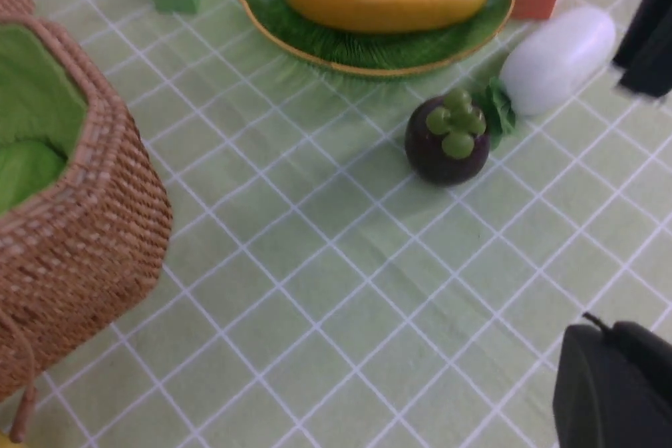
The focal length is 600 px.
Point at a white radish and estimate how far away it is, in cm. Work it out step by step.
Position in the image: (558, 59)
Opposite edges: (535, 31), (582, 85)
Span in pixels = √((582 - 535)² + (85 - 31)²) = 72 px
Physical span ≈ 5.8 cm
Distance from the camera = focal length × physical span / span in pixels = 600 × 5.8 / 72 = 48.3 cm
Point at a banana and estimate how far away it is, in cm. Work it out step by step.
Position in the image: (378, 4)
Opposite edges: (285, 1), (486, 1)
Span in pixels = 486 - 285 = 201 px
Physical span ≈ 16.9 cm
Distance from the camera = focal length × physical span / span in pixels = 600 × 16.9 / 201 = 50.4 cm
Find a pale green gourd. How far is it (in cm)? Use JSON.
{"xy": [12, 175], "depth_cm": 37.6}
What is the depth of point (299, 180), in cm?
46.6
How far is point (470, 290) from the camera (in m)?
0.426
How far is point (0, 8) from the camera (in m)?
0.406
